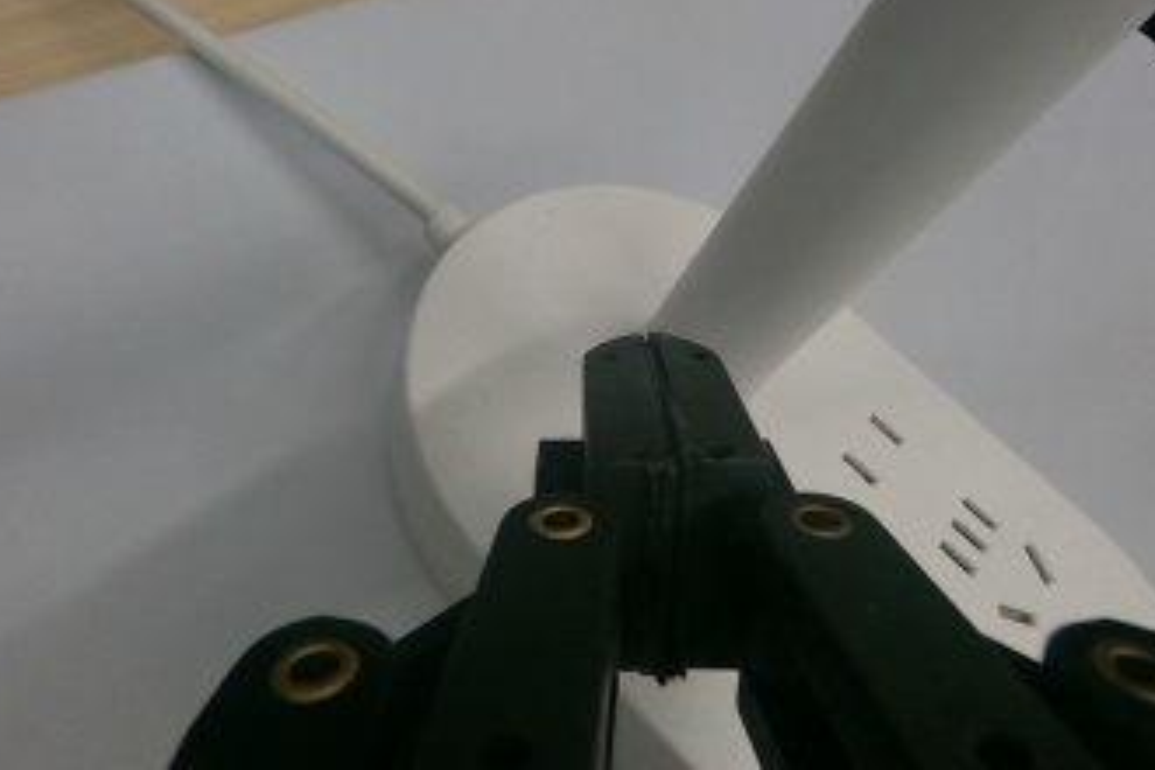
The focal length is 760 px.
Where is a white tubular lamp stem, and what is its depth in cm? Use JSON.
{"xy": [1002, 8], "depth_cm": 5.9}
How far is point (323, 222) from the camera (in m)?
0.175
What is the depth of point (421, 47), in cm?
21.5
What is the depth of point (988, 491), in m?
0.153
